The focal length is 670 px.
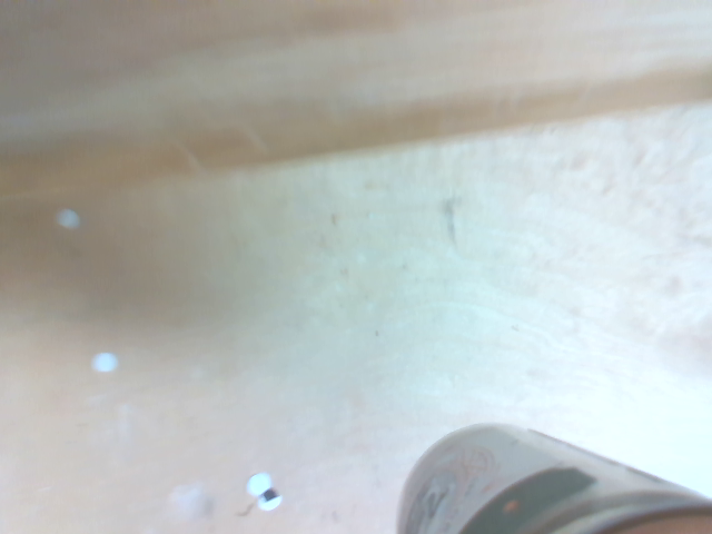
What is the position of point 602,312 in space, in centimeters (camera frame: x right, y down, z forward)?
(10.3, 2.2, 28.4)

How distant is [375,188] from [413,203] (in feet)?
0.056

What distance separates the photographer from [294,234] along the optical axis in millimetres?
280

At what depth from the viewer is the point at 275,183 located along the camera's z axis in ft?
0.910

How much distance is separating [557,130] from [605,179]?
29 mm

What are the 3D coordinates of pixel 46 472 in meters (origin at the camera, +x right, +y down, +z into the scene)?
(-0.124, 0.084, 0.271)

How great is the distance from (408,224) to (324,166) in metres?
0.043

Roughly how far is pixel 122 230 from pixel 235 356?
2.68 inches

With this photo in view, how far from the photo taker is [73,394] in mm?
272

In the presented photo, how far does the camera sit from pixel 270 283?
0.916 feet

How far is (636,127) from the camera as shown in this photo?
11.20 inches

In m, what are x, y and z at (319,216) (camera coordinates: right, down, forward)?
(-0.016, -0.018, 0.280)

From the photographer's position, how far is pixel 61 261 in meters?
0.272

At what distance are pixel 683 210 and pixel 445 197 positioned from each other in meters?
0.100

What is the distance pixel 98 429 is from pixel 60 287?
2.33 inches

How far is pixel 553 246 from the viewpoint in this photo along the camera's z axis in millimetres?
285

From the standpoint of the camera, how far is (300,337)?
10.94 inches

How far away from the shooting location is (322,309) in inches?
10.98
